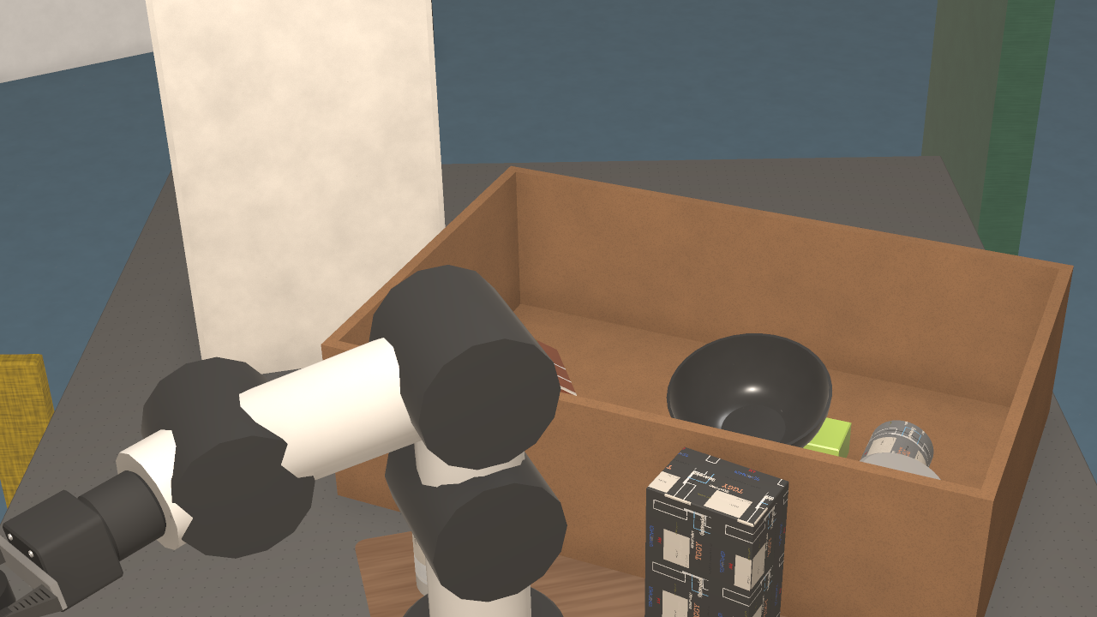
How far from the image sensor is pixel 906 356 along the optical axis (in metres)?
1.650

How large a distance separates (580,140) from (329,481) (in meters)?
2.622

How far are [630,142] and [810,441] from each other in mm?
2605

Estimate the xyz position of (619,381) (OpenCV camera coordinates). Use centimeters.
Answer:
(7.5, 7.7, 168.4)

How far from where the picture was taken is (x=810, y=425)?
4.970 ft

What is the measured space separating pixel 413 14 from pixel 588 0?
3.495 metres

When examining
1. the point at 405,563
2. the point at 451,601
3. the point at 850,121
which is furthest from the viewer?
the point at 850,121

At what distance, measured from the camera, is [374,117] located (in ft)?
5.251

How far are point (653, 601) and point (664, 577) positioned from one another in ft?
0.103

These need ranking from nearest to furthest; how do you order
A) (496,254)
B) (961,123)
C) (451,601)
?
(451,601)
(496,254)
(961,123)

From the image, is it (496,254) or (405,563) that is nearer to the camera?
(405,563)

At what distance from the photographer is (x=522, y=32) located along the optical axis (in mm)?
4747

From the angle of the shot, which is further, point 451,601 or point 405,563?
point 405,563

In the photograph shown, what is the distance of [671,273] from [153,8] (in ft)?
1.975

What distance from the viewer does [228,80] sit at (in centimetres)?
154.7

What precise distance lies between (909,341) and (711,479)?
1.471 ft

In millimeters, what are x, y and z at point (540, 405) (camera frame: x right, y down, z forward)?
(-6, 70, 1148)

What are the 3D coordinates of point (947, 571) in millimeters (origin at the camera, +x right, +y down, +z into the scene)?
(318, 210, 1275)

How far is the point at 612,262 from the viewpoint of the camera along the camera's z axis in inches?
68.77

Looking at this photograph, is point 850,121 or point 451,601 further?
point 850,121

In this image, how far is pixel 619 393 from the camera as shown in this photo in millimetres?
1664

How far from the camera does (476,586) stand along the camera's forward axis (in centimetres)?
120.6

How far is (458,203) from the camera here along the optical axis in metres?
2.056
